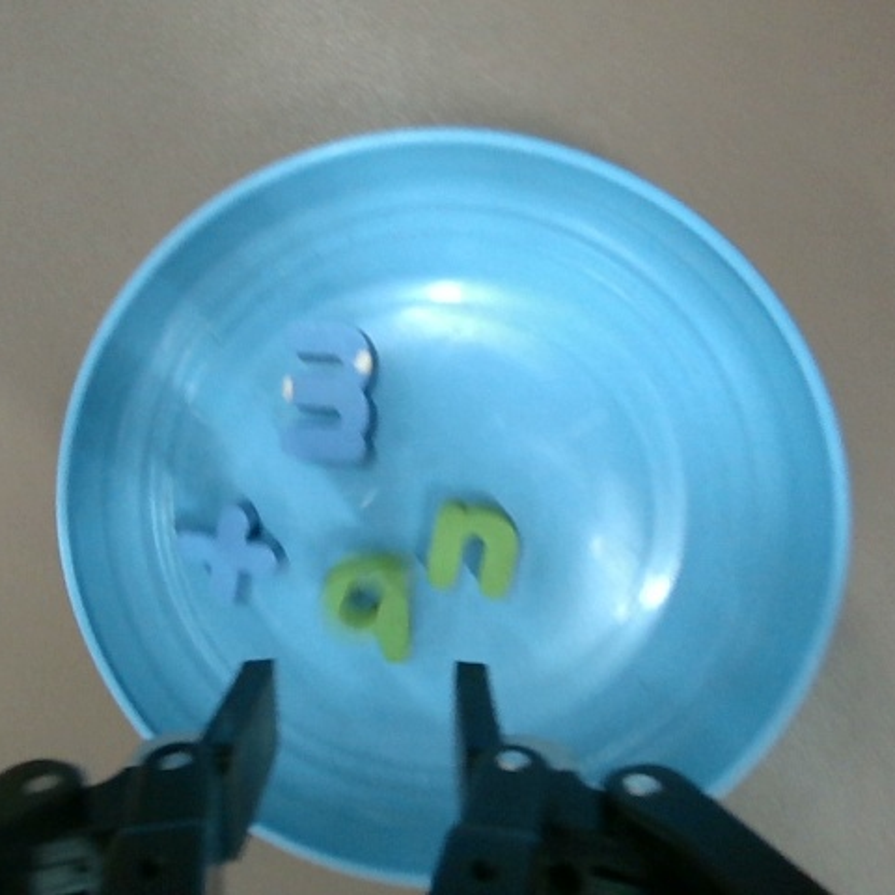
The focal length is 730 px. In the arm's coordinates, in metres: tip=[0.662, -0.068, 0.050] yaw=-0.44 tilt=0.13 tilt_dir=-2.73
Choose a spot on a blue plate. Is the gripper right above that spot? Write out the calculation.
Blue plate: pixel (593, 373)
Going straight down, the gripper lands at: (384, 643)
Error right in the picture ≈ 0.058 m
Error up in the picture ≈ 0.077 m
Picture right, in the arm's axes = (cos(yaw), sin(yaw)) = (cos(-0.44), sin(-0.44)) = (0.905, -0.426)
Picture up, in the arm's axes = (-sin(yaw), cos(yaw)) = (0.426, 0.905)
Move = error right × picture right + error up × picture up = 0.058 × (0.905, -0.426) + 0.077 × (0.426, 0.905) = (0.085, 0.045) m
Goal = tip + move = (0.662, -0.068) + (0.085, 0.045) = (0.747, -0.023) m
Length of the move = √(0.085² + 0.045²) = 0.096 m
Lined up (within 0.02 m)? 0.096 ≥ 0.02, so no
